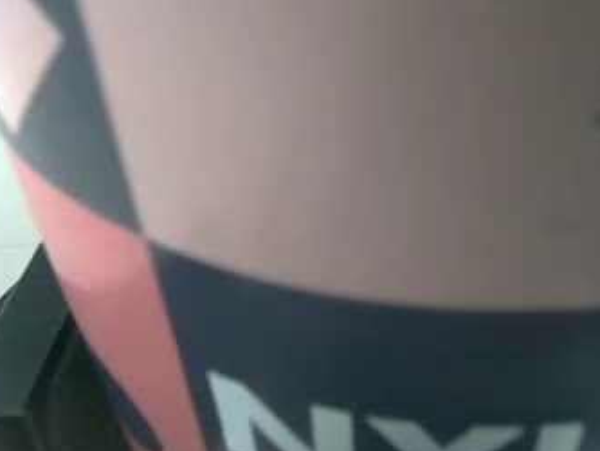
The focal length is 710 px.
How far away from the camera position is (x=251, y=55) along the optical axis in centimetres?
3.9

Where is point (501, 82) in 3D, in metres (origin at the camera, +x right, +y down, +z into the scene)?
(0.011, -0.008, 0.037)

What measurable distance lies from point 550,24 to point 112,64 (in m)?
0.026

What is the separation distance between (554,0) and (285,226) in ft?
0.070

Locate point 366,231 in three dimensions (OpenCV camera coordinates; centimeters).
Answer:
(0.4, 0.0, 4.4)

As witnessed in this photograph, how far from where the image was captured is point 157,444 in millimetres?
61

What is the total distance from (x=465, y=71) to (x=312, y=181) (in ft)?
0.038

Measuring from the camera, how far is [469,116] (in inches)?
1.51

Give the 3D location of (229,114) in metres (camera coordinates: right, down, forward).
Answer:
(-0.004, -0.007, 0.042)

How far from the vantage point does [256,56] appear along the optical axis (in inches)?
1.55

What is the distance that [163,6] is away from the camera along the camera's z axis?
0.039m

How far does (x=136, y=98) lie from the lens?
44 millimetres

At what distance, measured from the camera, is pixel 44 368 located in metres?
0.061

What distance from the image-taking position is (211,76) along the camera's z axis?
4.1cm

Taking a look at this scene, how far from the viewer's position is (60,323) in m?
0.063
